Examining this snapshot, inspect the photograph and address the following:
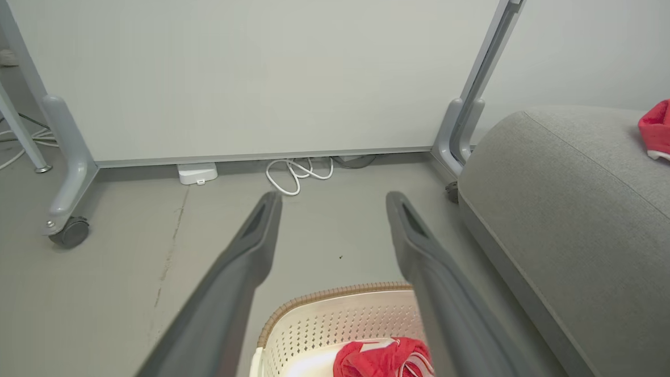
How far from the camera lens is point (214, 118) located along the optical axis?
0.64 meters

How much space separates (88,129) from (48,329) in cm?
39.4

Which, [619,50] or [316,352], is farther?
[619,50]

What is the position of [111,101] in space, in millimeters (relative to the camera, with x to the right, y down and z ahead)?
(-462, -180, 563)

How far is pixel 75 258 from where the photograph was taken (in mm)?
543

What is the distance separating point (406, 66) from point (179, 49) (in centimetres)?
49.5

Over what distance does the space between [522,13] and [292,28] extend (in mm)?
561

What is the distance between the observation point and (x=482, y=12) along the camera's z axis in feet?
2.01

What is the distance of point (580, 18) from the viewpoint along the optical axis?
2.183 feet

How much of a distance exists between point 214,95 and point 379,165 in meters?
0.51

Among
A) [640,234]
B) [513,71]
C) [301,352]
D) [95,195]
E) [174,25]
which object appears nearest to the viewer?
[640,234]

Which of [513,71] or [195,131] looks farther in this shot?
[513,71]

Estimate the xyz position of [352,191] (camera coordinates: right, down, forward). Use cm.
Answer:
(5.0, 0.8, 78.2)

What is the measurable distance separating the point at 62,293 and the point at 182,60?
48.4cm

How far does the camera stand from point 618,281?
1.100 feet

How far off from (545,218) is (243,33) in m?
0.64

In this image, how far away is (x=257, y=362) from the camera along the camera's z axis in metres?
0.29

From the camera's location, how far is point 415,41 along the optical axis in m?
0.62

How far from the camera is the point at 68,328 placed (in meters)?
0.45

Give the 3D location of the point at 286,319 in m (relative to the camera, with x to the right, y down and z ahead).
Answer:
(-0.063, 0.172, 0.368)

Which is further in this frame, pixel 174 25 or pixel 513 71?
pixel 513 71

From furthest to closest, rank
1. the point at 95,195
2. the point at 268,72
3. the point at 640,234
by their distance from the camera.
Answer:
1. the point at 95,195
2. the point at 268,72
3. the point at 640,234

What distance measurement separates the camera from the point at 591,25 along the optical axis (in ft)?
2.24
